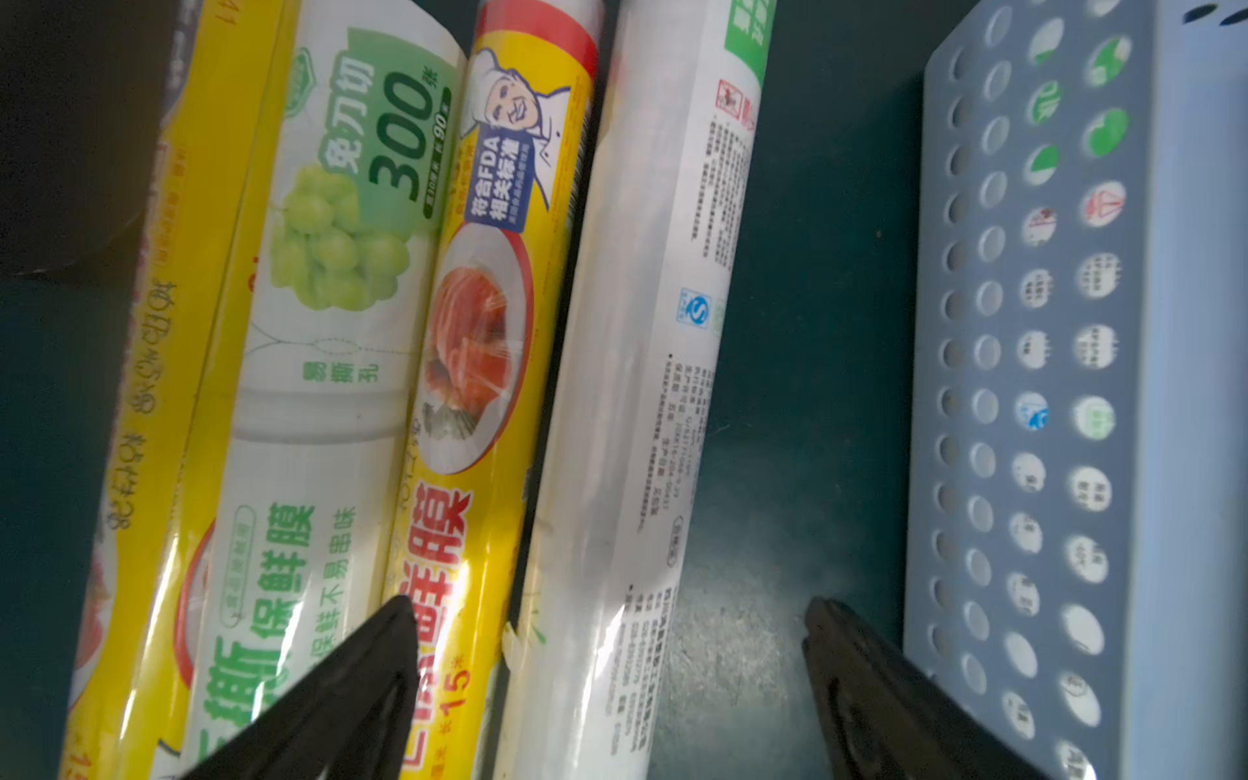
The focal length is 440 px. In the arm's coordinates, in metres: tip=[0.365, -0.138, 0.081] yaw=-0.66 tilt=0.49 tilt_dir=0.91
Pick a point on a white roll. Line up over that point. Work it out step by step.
White roll: pixel (587, 645)
Going straight down, the gripper lands at: (617, 580)
Offset right in the image ≈ -0.008 m
Offset up in the image ≈ -0.018 m
Image right, in the arm's axes = (cos(yaw), sin(yaw)) = (cos(-0.66), sin(-0.66)) = (0.790, -0.613)
Image up, in the arm's axes = (-sin(yaw), cos(yaw)) = (0.613, 0.790)
Move = offset right × image right + offset up × image up = -0.008 × (0.790, -0.613) + (-0.018) × (0.613, 0.790) = (-0.017, -0.009) m
Target = tip + move = (0.365, -0.138) + (-0.017, -0.009) = (0.348, -0.147) m
Distance to move = √((-0.017)² + (-0.009)²) = 0.019 m
Lined up before the move (within 0.02 m)? 0.019 < 0.02, so yes
